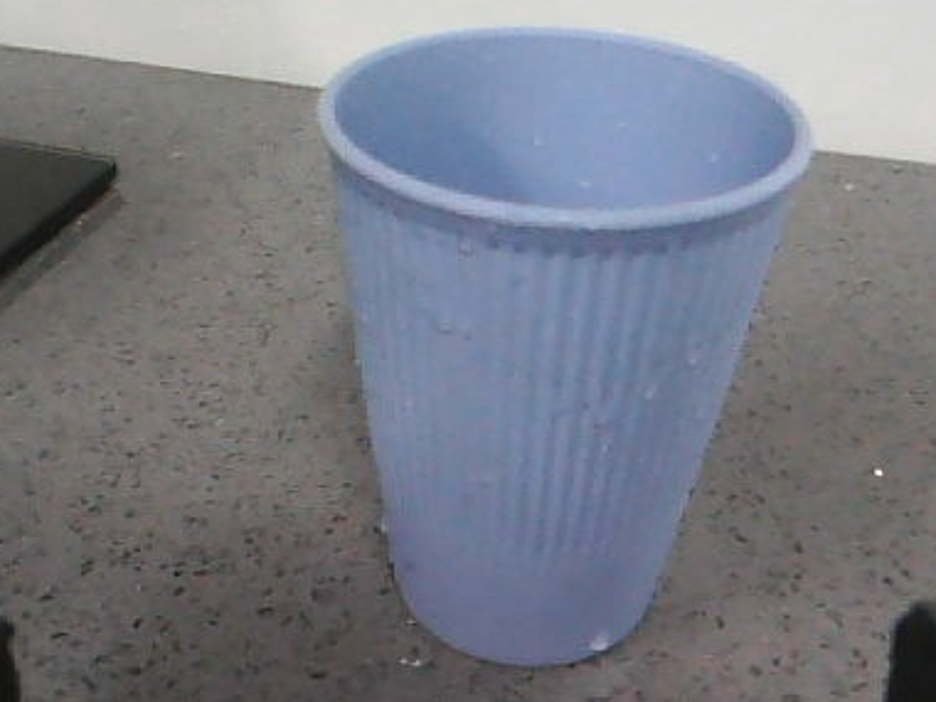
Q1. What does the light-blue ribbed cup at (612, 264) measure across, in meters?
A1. Best guess: 0.07 meters.

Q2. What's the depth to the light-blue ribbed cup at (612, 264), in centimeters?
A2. I'd say 17 centimeters.

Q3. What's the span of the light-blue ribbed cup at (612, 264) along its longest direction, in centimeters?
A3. I'd say 11 centimeters.

